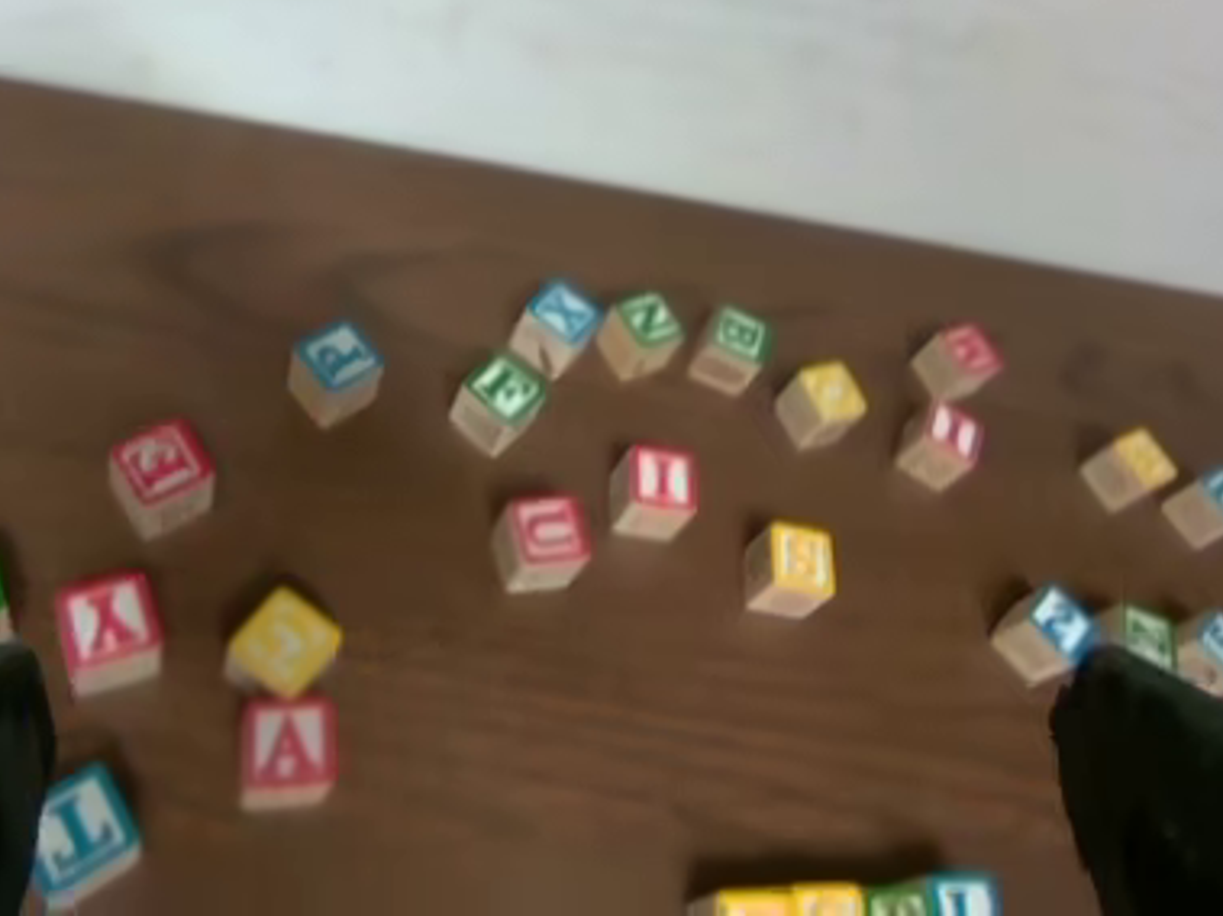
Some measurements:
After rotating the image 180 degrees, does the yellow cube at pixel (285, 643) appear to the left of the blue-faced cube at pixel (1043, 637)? no
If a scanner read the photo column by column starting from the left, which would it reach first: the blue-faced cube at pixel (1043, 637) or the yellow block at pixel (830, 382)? the yellow block
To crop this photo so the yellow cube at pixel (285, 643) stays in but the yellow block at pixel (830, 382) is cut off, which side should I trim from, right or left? right
